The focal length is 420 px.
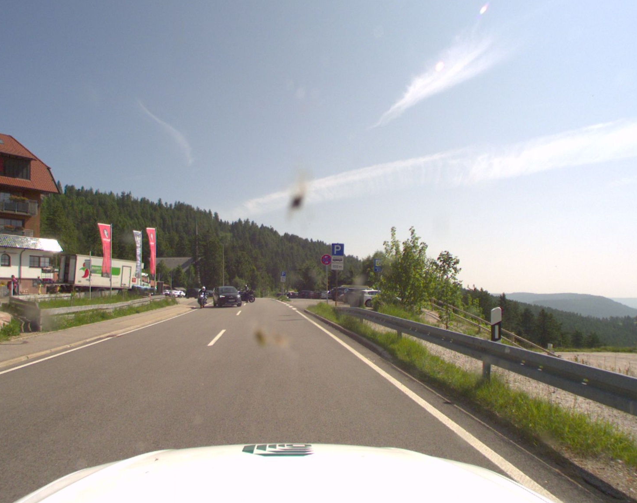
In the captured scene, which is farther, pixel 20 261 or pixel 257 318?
pixel 20 261

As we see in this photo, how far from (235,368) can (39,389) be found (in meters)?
3.19

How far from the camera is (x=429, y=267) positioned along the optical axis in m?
23.1

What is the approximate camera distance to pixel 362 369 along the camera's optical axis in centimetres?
769

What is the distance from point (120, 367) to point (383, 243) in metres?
18.1

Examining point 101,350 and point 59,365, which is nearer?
point 59,365

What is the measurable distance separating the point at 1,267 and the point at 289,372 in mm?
43218

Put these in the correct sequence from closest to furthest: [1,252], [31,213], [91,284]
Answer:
[91,284] < [1,252] < [31,213]

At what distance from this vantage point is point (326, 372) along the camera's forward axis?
735cm

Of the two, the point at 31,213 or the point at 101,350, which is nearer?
the point at 101,350

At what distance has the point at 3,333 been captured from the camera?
11627 mm

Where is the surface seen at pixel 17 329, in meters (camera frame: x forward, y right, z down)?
(12.27, -9.54, 2.42)

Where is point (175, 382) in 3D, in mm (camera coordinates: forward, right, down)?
(6415, -2298, 2071)

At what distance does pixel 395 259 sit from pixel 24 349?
59.0 ft

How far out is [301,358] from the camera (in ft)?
29.0

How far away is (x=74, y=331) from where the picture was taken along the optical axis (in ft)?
44.3

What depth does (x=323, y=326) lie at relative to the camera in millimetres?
15540

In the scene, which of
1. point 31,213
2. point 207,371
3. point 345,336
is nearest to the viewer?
point 207,371

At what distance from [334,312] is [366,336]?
6.80 meters

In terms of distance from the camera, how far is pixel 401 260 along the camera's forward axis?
2277 centimetres

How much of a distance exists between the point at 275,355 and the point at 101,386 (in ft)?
12.3

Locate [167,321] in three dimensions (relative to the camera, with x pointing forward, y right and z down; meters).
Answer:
(18.77, -7.03, 3.24)

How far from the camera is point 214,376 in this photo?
22.6 feet
